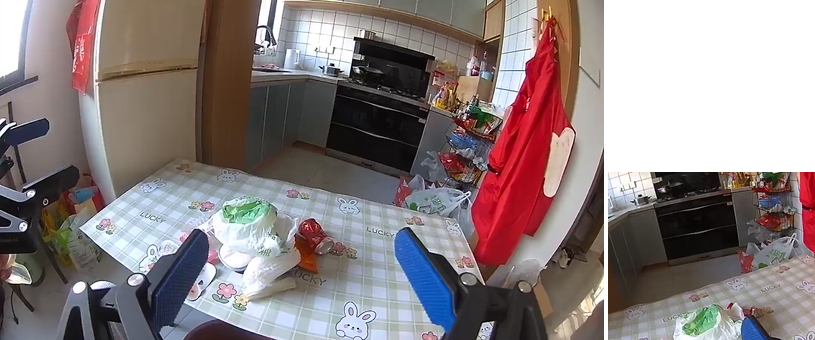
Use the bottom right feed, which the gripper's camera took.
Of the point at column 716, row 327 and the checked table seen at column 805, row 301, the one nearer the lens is the point at column 716, row 327.
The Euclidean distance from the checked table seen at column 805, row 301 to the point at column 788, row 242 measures 3.3ft.
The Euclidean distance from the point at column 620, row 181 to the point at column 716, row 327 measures 8.9ft.
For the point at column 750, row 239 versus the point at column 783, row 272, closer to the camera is the point at column 783, row 272.
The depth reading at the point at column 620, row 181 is 8.1ft.
